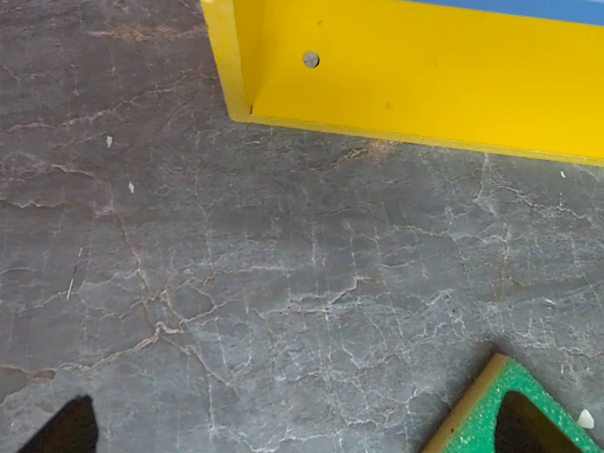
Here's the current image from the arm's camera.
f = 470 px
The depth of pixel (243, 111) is 25.5cm.
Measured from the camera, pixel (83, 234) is 26.0cm away.
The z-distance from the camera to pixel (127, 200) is 26.4cm.
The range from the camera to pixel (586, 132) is 27.1cm.
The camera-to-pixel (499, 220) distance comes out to 27.4cm.
